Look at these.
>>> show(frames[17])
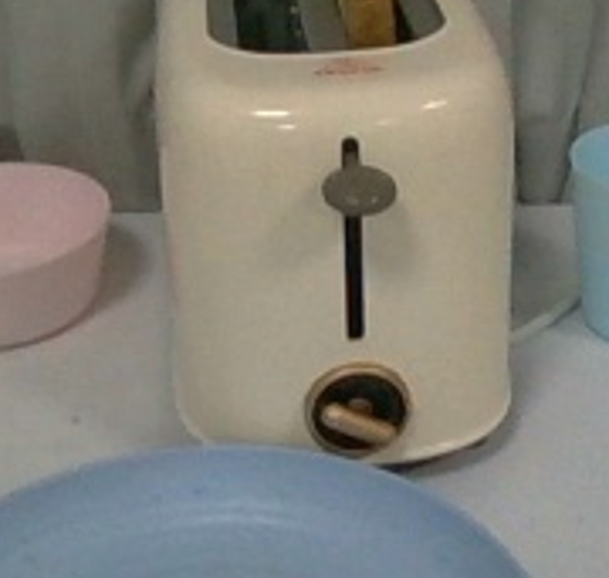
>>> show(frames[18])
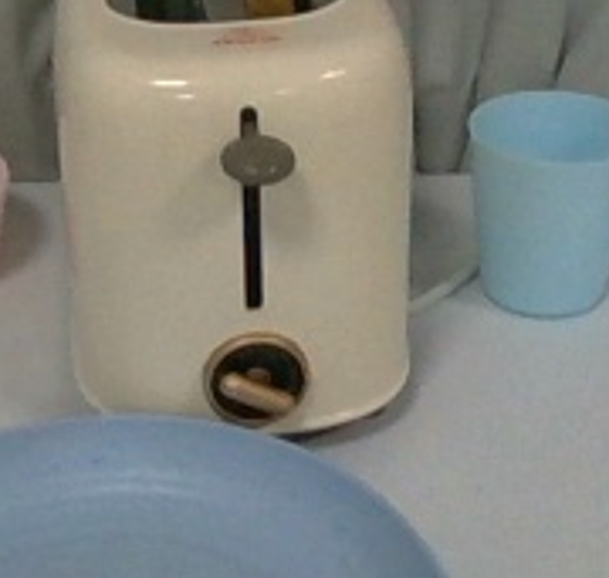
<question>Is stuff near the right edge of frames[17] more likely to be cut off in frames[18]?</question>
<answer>No</answer>
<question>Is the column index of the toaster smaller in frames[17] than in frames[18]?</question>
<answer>No</answer>
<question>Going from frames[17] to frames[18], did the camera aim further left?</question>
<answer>No</answer>
